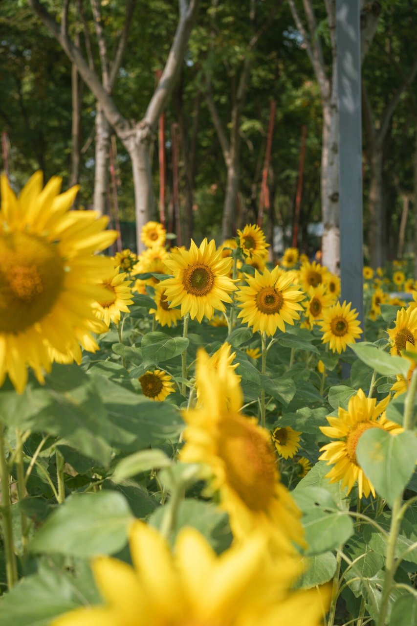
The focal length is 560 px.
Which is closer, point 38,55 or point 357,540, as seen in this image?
point 357,540

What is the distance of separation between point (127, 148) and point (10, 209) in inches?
257

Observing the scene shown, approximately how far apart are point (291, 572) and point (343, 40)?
3.87m

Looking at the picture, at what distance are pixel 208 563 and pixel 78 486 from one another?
3.45 feet

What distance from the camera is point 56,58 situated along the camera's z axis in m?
13.9

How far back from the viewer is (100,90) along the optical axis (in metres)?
7.31

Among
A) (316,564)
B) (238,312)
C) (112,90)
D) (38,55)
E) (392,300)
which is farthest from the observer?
(38,55)

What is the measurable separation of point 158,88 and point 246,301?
16.5ft

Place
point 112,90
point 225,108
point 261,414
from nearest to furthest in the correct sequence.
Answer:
1. point 261,414
2. point 112,90
3. point 225,108

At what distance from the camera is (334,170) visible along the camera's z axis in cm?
657

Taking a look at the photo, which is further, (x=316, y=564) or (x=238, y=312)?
(x=238, y=312)

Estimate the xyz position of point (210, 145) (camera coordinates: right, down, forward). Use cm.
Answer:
(7, -580, 1955)

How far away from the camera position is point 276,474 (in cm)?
99

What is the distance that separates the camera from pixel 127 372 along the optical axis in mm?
1826

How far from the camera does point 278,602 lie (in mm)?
735

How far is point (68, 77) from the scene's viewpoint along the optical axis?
15508 millimetres

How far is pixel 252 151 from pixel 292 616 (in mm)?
18805

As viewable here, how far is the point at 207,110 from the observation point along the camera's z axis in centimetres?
1830

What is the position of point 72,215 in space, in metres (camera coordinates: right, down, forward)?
(-0.25, -0.18, 1.03)

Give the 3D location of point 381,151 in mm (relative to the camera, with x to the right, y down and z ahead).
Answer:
(4014, -3747, 13094)

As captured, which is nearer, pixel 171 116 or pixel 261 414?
pixel 261 414

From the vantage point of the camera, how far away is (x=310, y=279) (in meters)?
4.51

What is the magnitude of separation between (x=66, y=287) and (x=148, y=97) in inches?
541
